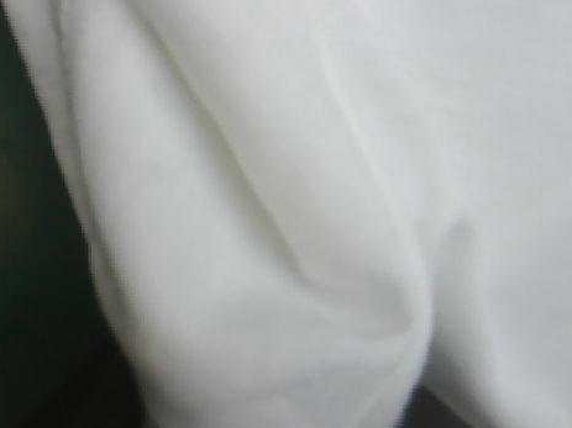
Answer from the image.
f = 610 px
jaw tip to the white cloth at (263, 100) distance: 5.7cm
